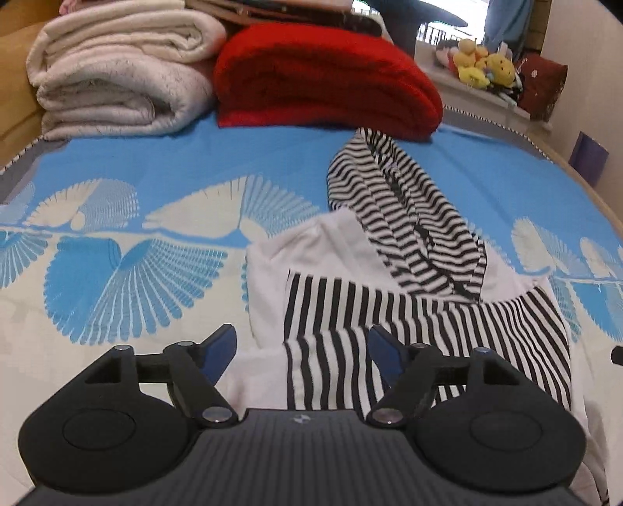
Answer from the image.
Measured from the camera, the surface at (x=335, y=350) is 262 millimeters away.
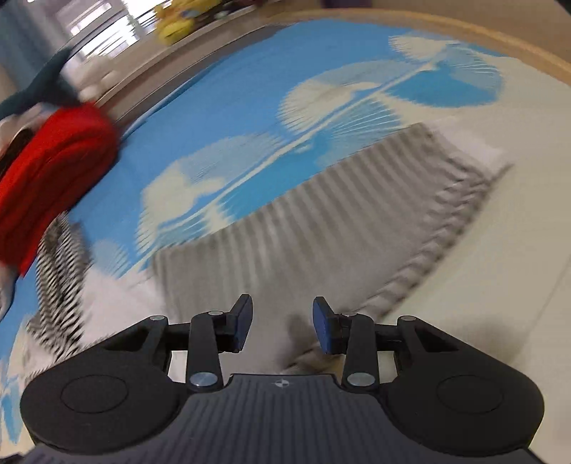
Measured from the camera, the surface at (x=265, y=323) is 204 millimeters away.
